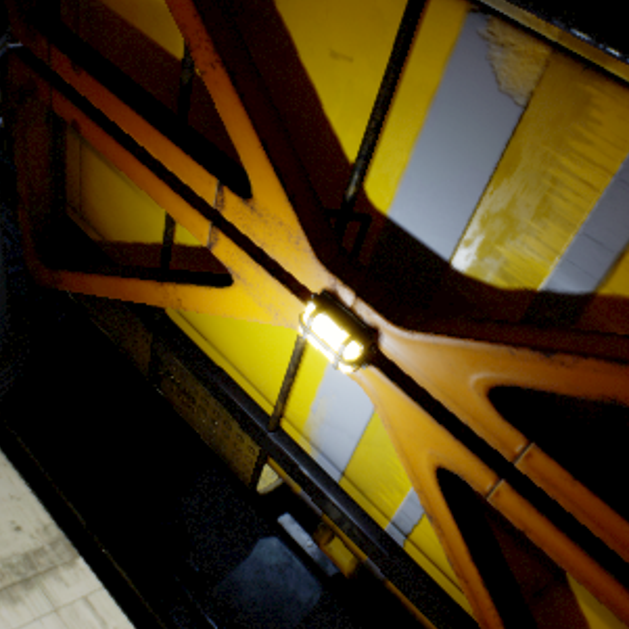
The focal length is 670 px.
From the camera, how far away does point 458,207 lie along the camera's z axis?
150cm

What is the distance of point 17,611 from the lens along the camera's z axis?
736 centimetres

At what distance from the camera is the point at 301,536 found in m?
3.10

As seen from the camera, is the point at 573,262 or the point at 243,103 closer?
the point at 573,262

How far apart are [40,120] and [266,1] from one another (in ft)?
4.18

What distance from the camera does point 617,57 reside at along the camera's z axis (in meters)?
1.08

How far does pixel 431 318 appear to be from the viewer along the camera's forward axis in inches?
62.4

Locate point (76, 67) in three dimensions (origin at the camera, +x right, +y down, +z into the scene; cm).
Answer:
(-75, -78, 205)

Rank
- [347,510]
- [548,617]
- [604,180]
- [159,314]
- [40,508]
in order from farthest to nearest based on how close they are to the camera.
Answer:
[40,508] > [159,314] > [347,510] > [548,617] > [604,180]

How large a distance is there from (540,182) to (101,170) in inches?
70.1

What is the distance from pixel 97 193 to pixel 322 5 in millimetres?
1463

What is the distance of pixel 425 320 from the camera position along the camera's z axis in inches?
62.3

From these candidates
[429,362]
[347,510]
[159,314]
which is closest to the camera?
[429,362]

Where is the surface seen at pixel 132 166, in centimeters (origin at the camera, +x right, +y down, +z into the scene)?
(-57, -47, 207)

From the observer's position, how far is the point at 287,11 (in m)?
1.58

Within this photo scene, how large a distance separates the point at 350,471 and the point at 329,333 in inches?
30.5

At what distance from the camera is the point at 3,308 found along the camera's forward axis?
275cm

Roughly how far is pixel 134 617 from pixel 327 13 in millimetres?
2763

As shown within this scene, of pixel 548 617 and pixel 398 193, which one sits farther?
pixel 548 617

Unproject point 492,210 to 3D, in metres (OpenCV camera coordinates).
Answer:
(0.39, -0.23, 1.44)

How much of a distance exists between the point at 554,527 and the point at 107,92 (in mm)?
1696

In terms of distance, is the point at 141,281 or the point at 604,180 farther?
the point at 141,281

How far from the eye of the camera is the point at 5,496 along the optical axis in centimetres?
853
